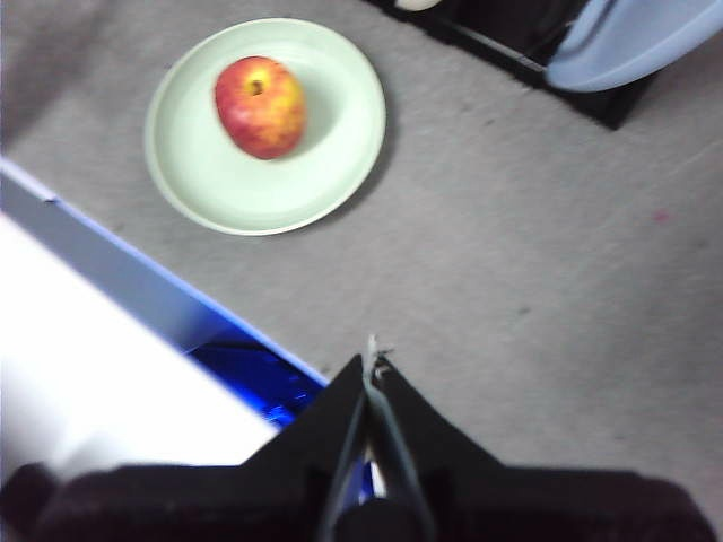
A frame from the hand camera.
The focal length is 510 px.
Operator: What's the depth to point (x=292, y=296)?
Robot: About 0.415 meters from the camera.
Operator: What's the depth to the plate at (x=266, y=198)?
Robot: About 0.430 meters from the camera.
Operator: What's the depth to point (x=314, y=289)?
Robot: About 0.415 meters from the camera.
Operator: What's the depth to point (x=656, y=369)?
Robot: About 0.383 meters from the camera.
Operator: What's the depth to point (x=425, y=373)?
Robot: About 0.394 meters from the camera.
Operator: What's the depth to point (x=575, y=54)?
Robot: About 0.416 meters from the camera.
